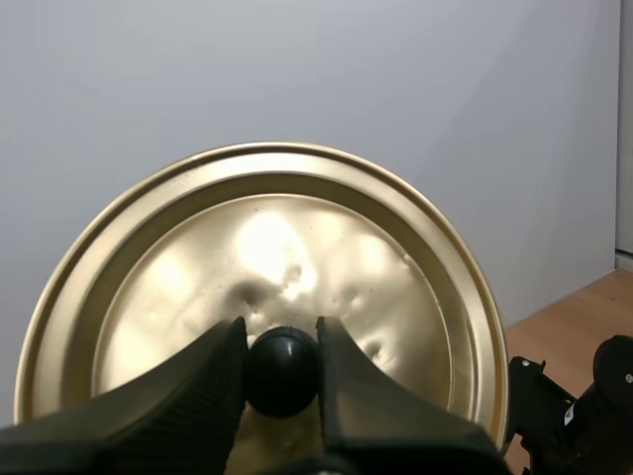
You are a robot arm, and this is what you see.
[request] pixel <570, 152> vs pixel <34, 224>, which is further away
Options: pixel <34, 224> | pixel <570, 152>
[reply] pixel <570, 152>
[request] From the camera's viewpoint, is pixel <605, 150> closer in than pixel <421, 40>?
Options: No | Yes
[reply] No
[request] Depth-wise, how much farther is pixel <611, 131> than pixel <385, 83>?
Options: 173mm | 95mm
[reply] 173mm
